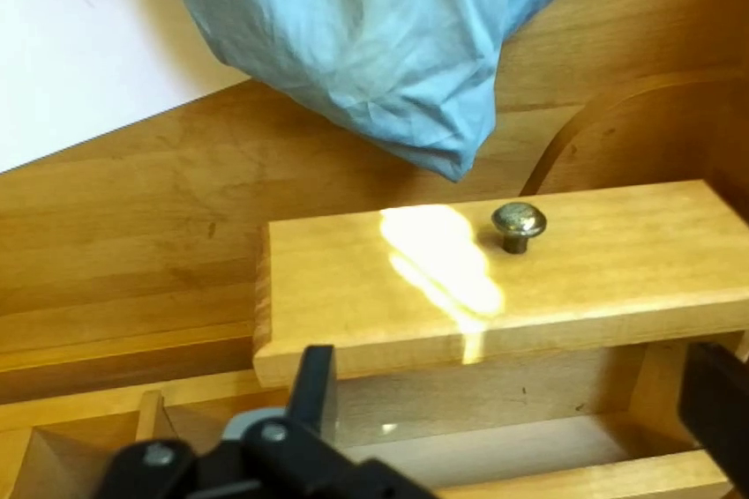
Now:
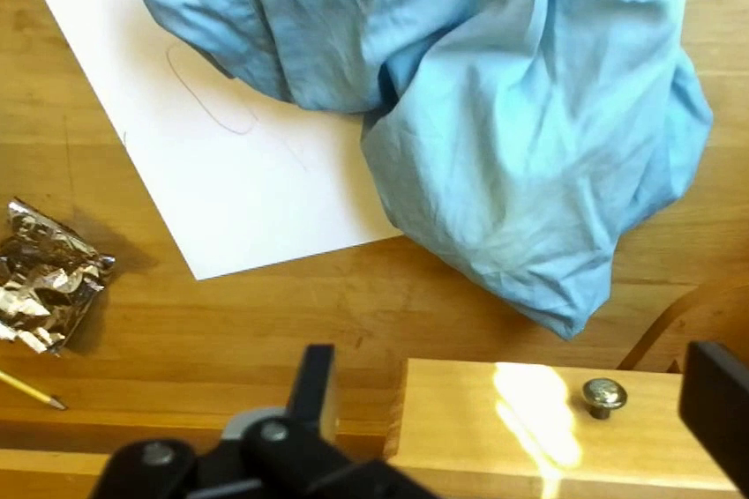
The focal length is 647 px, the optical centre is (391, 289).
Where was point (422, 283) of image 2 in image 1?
[274, 144]
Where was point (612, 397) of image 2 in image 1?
[529, 222]
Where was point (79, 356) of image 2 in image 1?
out of view
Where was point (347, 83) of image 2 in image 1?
out of view
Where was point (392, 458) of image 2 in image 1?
[264, 347]
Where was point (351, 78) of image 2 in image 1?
out of view
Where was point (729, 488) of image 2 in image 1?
[677, 305]
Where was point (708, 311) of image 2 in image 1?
[599, 131]
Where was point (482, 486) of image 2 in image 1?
[387, 359]
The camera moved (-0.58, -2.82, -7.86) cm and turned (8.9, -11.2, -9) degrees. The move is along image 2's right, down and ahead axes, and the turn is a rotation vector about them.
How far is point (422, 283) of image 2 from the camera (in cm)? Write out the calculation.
In image 1: (274, 144)
Lens distortion: small
With the camera's turn undone = (274, 144) rotated by (-8.9, 11.2, 9) degrees = (418, 242)
Parallax in y = 242 − 283 = -41 px
Pixels from centre = 242 − 289 = -47 px
Depth = (focal length × move down − pixels from centre × move ahead) ÷ parallax = (647 × (-2.82) − (-47) × (-7.86)) ÷ (-41) = (-1824.54 − 369.42) ÷ (-41) = -2193.96 ÷ (-41) = 53.5 cm
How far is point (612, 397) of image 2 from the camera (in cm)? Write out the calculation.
In image 1: (529, 222)
Lens distortion: small
With the camera's turn undone = (529, 222) rotated by (-8.9, 11.2, 9) degrees = (670, 356)
Parallax in x = 670 − 612 = 58 px
Pixels from centre = 670 − 391 = 279 px
Depth = (focal length × move right − pixels from centre × move ahead) ÷ parallax = (647 × (-0.58) − 279 × (-7.86)) ÷ 58 = (-375.26 − (-2192.94)) ÷ 58 = 1817.68 ÷ 58 = 31.3 cm
